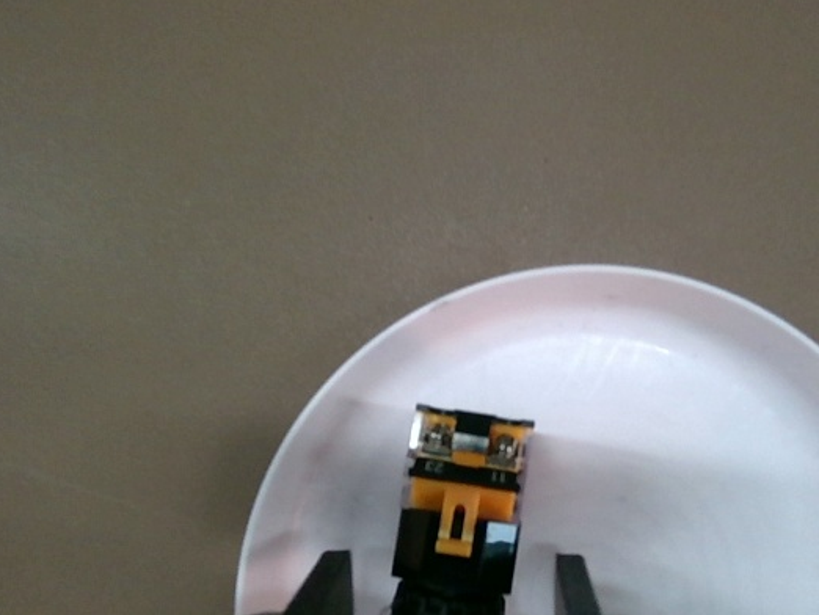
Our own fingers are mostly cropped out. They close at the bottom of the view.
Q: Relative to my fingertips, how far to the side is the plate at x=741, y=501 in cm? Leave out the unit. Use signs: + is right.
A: +7.7
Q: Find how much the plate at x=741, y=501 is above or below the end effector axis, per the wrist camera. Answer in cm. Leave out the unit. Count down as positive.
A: -2.3
